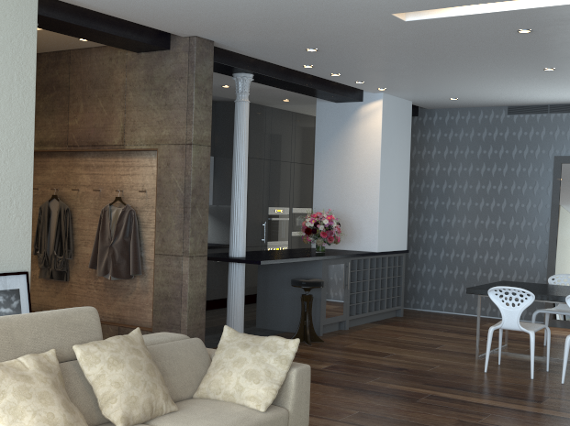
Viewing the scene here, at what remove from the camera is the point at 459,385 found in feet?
23.2

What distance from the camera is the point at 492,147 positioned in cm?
1161

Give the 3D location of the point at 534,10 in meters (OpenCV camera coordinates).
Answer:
(1.82, -1.48, 6.00)

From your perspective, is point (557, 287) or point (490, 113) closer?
point (557, 287)

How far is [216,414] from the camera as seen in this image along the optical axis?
170 inches

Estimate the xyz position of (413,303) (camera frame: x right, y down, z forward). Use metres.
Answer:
(1.92, 1.36, 12.23)

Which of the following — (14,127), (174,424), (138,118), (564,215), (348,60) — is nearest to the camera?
(174,424)

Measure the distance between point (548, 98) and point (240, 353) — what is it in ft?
24.0

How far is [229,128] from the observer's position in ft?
38.7

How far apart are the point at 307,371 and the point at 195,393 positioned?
653 millimetres

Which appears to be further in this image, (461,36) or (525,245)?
(525,245)

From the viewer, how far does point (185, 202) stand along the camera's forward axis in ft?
23.9

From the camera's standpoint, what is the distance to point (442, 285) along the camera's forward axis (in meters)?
12.0

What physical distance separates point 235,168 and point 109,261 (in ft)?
5.79

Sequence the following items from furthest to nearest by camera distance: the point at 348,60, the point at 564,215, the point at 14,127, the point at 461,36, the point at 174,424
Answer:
the point at 564,215
the point at 348,60
the point at 461,36
the point at 14,127
the point at 174,424

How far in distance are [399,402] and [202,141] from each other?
2873 millimetres

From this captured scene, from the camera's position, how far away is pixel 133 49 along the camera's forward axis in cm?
745

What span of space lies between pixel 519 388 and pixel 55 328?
4.45 meters

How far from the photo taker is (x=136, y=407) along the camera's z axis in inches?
160

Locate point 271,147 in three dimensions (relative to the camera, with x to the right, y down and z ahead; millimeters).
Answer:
(-212, -996, 12458)

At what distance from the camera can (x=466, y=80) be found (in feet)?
30.5

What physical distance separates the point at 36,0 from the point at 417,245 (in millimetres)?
7741
